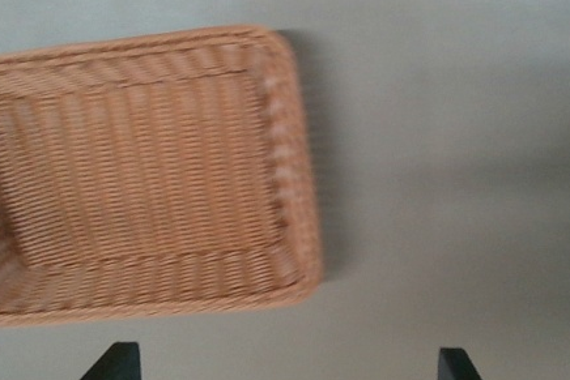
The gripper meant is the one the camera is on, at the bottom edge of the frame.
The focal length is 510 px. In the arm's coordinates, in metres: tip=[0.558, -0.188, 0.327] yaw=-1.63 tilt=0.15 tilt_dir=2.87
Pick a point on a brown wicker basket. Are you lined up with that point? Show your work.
Brown wicker basket: pixel (115, 178)
Where the gripper would land: (321, 167)
Error right in the image: about -0.203 m
Error up in the image: about -0.007 m
Image right, in the arm's axes = (cos(yaw), sin(yaw)) = (cos(-1.63), sin(-1.63)) = (-0.059, -0.998)
Image up, in the arm's axes = (-sin(yaw), cos(yaw)) = (0.998, -0.059)
Move = error right * image right + error up * image up = -0.203 * (-0.059, -0.998) + (-0.007) * (0.998, -0.059) = (0.005, 0.203) m
New position = tip + move = (0.558, -0.188) + (0.005, 0.203) = (0.563, 0.015) m
Distance to move = sqrt(0.005^2 + 0.203^2) = 0.203 m
Lined up (within 0.02 m)? 0.203 >= 0.02, so no
